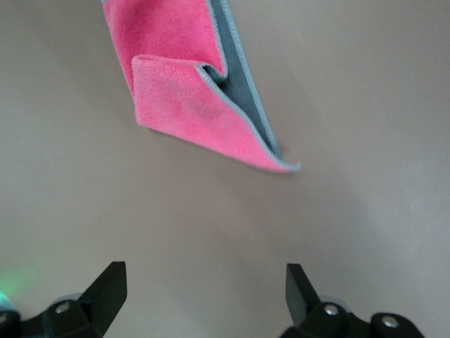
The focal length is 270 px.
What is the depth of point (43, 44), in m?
0.305
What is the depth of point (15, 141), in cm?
35.6
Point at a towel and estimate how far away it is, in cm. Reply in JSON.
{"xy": [178, 47], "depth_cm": 27.0}
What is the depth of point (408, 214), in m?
0.273
